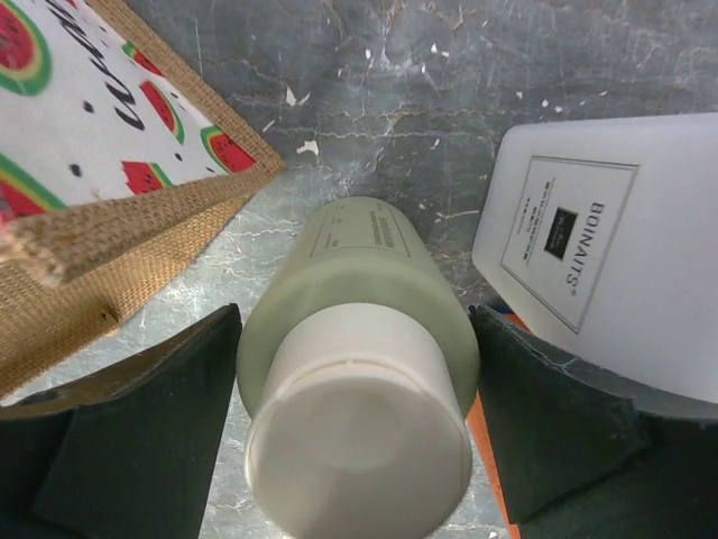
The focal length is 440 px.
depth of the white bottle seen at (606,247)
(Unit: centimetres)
About 11.4 cm.

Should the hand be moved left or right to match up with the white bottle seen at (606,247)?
Right.

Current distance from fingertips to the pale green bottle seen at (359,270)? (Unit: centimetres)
About 4.1 cm.

